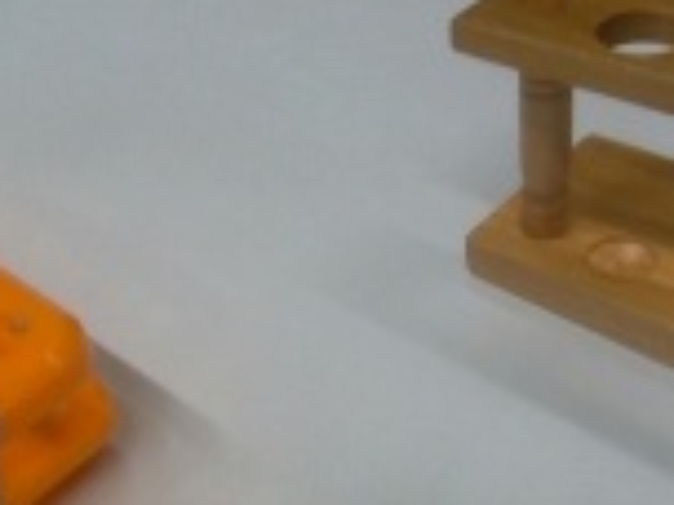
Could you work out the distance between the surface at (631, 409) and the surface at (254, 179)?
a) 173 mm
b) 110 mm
a
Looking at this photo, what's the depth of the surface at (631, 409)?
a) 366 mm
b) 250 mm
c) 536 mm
b
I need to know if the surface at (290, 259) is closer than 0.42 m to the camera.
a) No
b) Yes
b
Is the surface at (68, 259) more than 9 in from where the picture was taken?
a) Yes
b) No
a
